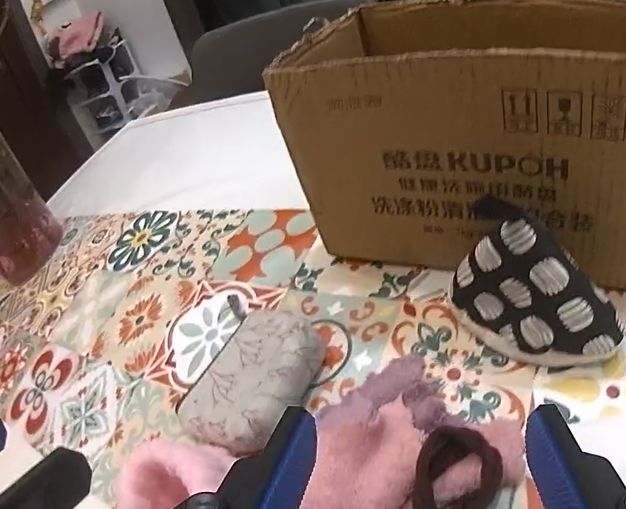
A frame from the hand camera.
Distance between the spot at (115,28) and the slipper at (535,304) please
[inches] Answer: I'd say 83.6in.
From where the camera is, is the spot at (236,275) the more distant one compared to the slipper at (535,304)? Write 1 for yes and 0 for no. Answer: 1
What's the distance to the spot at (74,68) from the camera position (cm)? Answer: Somewhere near 165.6cm.
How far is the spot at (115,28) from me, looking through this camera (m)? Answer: 1.739m, roughly.
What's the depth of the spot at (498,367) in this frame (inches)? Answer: Roughly 9.2in from the viewpoint.
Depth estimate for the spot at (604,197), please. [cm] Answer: Looks like 19.5cm.
